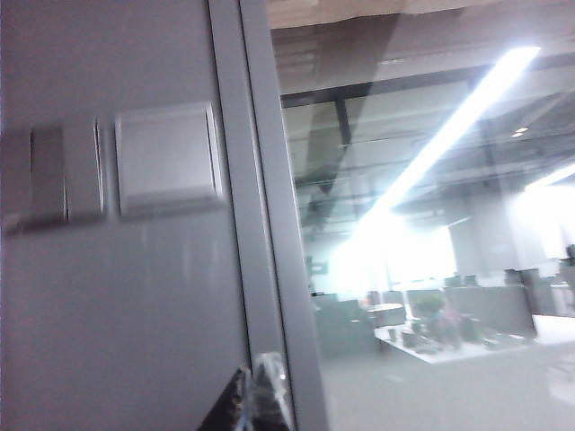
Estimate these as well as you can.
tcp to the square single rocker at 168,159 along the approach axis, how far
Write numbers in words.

twenty-eight centimetres

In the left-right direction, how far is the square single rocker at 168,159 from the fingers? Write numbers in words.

left eleven centimetres

